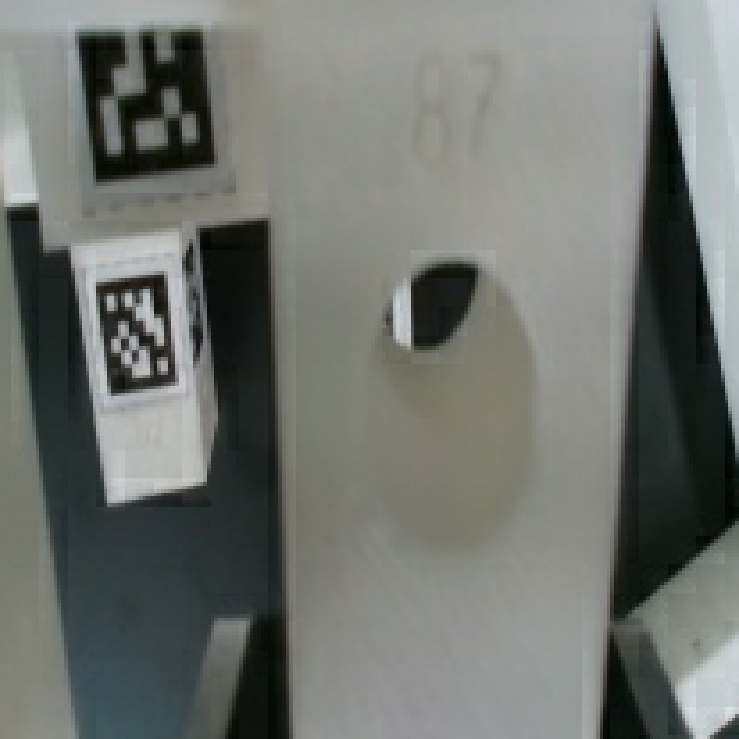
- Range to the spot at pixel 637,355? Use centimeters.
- Close to 21.6 cm.
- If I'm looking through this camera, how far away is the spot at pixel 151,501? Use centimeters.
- About 21.8 cm.
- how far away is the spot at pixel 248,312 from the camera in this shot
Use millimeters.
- Approximately 206 mm.
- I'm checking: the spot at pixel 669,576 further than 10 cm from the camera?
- yes
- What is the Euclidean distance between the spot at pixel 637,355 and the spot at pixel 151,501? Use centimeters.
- 18.9 cm or so.
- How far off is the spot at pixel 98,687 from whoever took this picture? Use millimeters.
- 233 mm or so.
